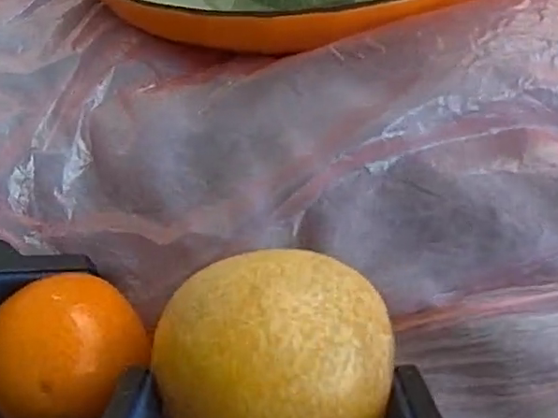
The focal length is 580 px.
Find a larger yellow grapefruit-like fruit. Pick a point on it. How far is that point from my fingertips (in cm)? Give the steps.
Where the fingertips would meet: at (276, 389), depth ≈ 12.9 cm
Larger yellow grapefruit-like fruit: at (274, 346), depth ≈ 9.7 cm
Forward = object depth − fingertip depth = 9.7 − 12.9 = -3.2 cm
Right of the fingertips ≈ -0.1 cm
Down from the fingertips ≈ -1.7 cm
Total distance = √(forward² + right² + down²) = √((-3.2)² + (-0.1)² + (-1.7)²) = 3.6 cm
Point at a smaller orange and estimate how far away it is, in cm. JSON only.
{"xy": [55, 346], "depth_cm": 11.1}
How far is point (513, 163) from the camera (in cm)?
13.1
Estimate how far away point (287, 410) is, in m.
0.096
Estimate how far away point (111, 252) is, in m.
0.137
